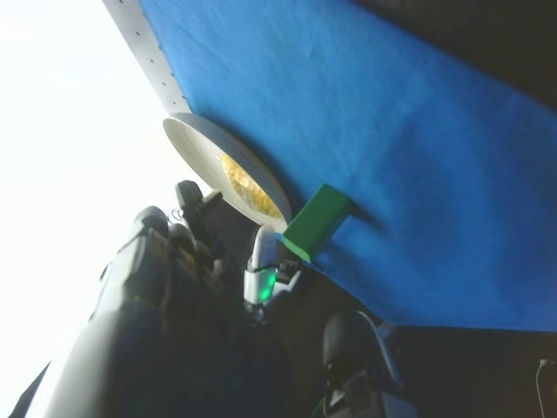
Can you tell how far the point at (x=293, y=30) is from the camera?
It's 13.3 centimetres away.
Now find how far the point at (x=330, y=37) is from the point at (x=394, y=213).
About 12.4 centimetres apart.
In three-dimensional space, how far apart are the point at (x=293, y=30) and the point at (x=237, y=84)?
Around 8.5 centimetres, point to point.
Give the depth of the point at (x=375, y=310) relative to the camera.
Estimated at 50.0 centimetres.
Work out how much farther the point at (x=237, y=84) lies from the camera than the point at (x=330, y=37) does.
Depth difference is 8.6 centimetres.
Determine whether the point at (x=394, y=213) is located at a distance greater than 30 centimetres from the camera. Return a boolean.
false
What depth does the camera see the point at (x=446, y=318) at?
Maybe 31.0 centimetres.
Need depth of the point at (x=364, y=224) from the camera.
It's roughly 26.1 centimetres from the lens.
